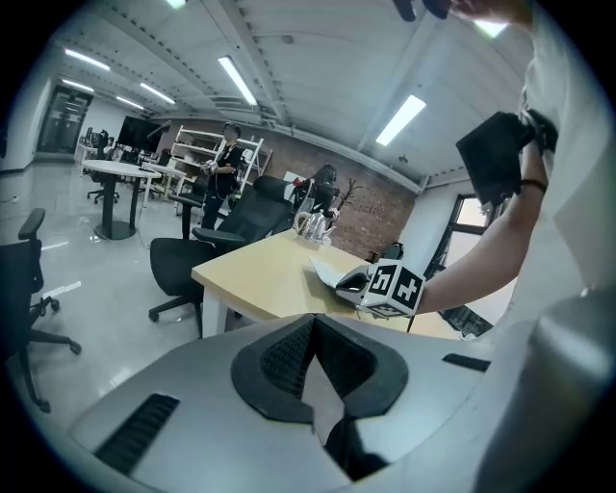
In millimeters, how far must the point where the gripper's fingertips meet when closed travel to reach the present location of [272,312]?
197

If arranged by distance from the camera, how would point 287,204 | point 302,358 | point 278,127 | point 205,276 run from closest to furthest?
point 302,358
point 205,276
point 287,204
point 278,127

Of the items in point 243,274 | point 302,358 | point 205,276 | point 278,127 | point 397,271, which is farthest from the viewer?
point 278,127

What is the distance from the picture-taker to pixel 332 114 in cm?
224.0

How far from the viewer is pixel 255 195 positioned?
3.401 feet

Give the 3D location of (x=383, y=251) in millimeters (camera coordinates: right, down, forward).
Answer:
(1861, 165, 3479)

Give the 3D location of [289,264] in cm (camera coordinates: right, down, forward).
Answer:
(-7.7, 6.8, 51.5)

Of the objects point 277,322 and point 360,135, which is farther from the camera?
point 360,135

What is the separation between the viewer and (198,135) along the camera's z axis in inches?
111.18

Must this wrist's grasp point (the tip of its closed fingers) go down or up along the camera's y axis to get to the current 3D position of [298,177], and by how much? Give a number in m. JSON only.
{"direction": "up", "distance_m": 1.459}

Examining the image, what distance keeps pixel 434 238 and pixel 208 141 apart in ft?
19.638

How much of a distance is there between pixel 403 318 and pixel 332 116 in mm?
3399

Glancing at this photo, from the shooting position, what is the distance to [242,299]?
0.867 feet

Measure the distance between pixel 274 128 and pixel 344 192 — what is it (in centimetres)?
238.7

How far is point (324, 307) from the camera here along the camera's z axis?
355 millimetres

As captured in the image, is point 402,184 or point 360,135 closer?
point 360,135

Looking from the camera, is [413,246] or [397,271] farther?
[413,246]

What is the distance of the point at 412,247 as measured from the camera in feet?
9.381

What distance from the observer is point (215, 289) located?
0.874ft

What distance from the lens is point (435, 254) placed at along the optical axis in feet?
7.615

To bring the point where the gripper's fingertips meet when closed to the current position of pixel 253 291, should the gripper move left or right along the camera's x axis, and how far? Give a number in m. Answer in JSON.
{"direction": "left", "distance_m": 0.134}

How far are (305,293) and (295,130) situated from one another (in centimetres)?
380.9

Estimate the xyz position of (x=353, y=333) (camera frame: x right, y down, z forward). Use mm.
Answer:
(25, 52, 76)

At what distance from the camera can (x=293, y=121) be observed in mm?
2927

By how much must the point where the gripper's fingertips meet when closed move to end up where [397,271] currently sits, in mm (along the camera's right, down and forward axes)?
(121, -15, 84)

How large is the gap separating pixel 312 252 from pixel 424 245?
2.917 meters

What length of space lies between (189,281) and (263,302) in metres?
0.536
